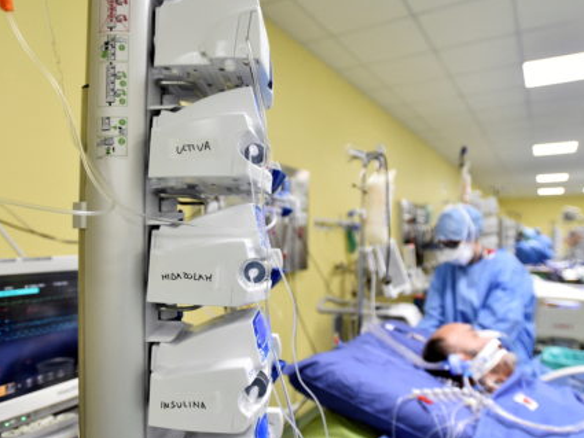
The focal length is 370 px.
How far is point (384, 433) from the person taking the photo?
1275 mm

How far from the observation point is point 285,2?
6.95 feet

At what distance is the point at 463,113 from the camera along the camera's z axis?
3.88 meters

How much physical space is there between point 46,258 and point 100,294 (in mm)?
513

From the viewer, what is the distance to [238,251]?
598 millimetres

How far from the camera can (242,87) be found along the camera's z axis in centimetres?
67

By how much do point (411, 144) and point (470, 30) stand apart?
2.42m

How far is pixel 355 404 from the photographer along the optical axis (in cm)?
129

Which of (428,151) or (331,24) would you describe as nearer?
(331,24)

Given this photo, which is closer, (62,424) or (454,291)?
(62,424)

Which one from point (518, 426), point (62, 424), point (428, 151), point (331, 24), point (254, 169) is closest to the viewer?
point (254, 169)

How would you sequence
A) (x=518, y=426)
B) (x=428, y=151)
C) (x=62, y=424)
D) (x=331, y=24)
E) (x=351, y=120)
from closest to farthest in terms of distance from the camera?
(x=62, y=424), (x=518, y=426), (x=331, y=24), (x=351, y=120), (x=428, y=151)

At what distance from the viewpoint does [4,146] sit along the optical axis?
1238mm

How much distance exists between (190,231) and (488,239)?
13.7 feet

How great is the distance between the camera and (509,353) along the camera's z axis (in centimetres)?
153

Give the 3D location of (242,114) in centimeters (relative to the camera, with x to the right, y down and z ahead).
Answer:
(-8, -17, 60)

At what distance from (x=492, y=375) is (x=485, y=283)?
942mm

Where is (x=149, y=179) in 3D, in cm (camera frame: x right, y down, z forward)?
(-25, -7, 67)

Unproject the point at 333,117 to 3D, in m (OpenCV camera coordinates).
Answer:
(0.34, -0.83, 2.95)

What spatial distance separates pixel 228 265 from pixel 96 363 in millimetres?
285

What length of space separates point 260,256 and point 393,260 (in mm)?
1934

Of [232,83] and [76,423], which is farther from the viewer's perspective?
[76,423]

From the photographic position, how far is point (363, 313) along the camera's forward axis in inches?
97.7
